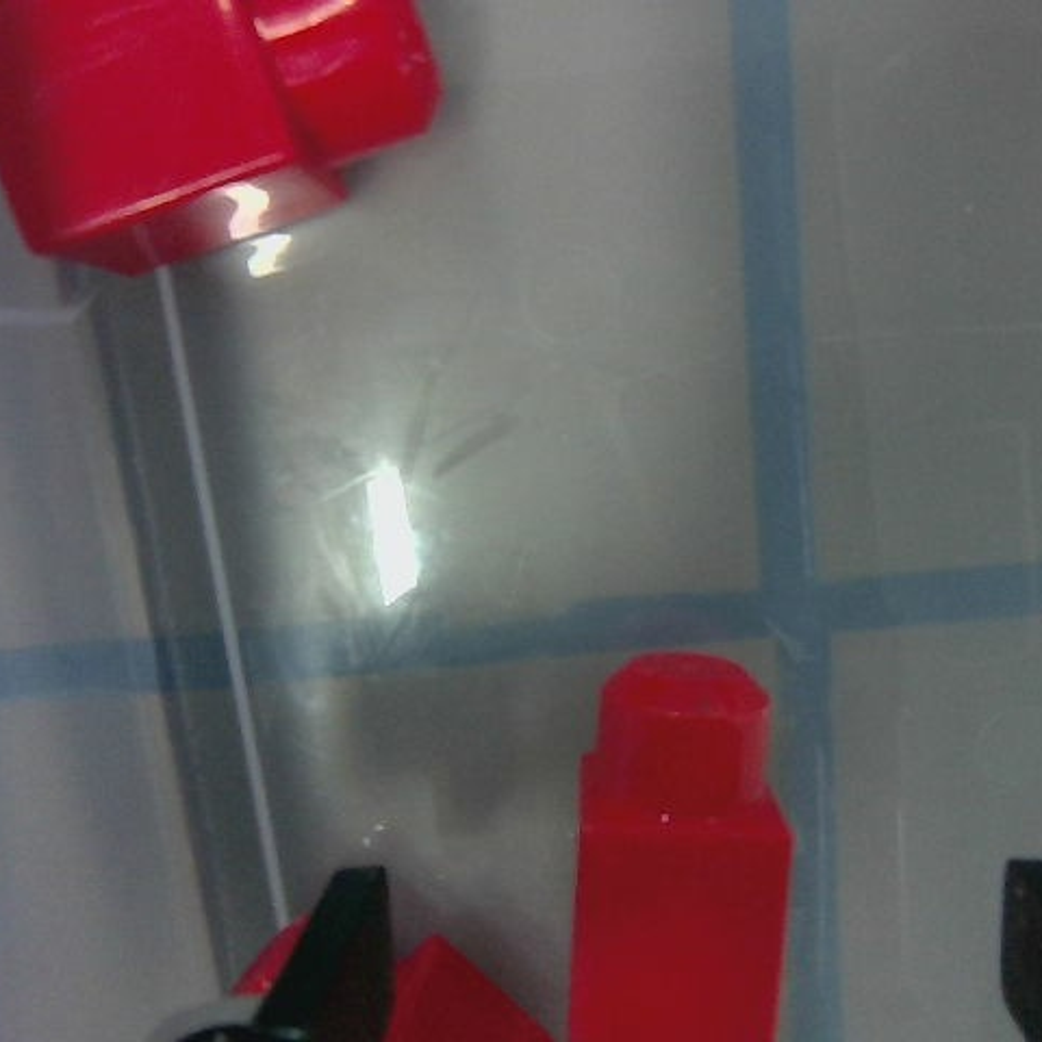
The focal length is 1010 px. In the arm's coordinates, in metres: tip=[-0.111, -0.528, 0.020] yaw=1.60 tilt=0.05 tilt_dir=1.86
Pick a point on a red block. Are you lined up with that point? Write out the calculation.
Red block: at (684, 847)
Where the gripper would land: (689, 886)
Gap right in the picture: about -0.002 m
Gap up in the picture: about 0.012 m
Picture right, in the arm's axes = (cos(yaw), sin(yaw)) = (cos(1.60), sin(1.60)) = (-0.029, 1.000)
Picture up, in the arm's axes = (-sin(yaw), cos(yaw)) = (-1.000, -0.029)
Move = gap right * picture right + gap up * picture up = -0.002 * (-0.029, 1.000) + 0.012 * (-1.000, -0.029) = (-0.012, -0.002) m
New position = tip + move = (-0.111, -0.528) + (-0.012, -0.002) = (-0.123, -0.530) m
Distance to move = sqrt((-0.012)^2 + (-0.002)^2) = 0.012 m
Lined up (within 0.02 m)? 0.012 < 0.02, so yes
